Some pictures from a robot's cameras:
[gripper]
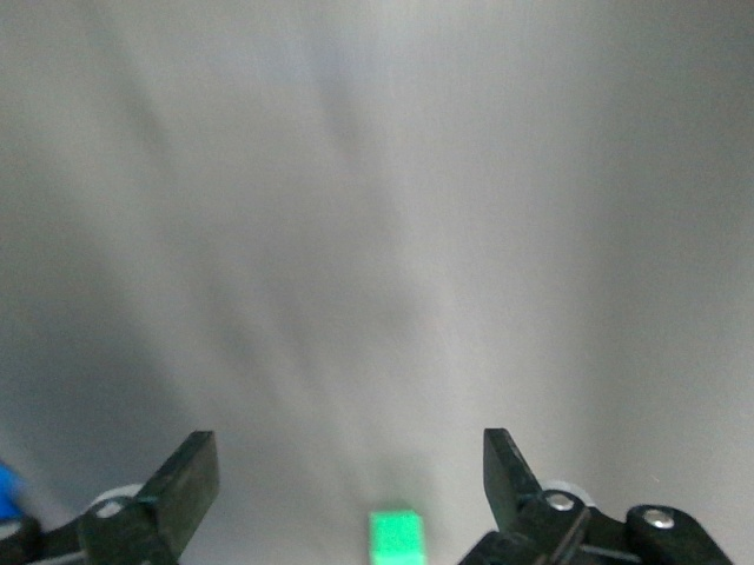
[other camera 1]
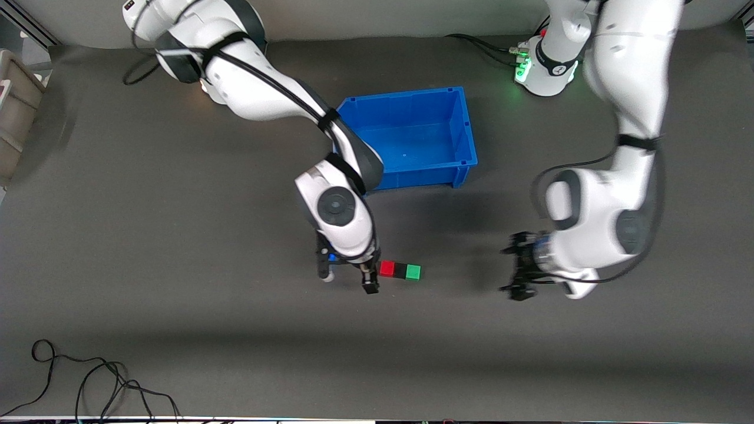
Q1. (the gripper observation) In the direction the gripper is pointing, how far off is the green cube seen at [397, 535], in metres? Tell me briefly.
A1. Approximately 0.165 metres.

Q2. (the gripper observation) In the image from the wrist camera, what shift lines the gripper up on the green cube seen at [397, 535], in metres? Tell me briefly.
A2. Approximately 0.023 metres to the right and 0.140 metres down.

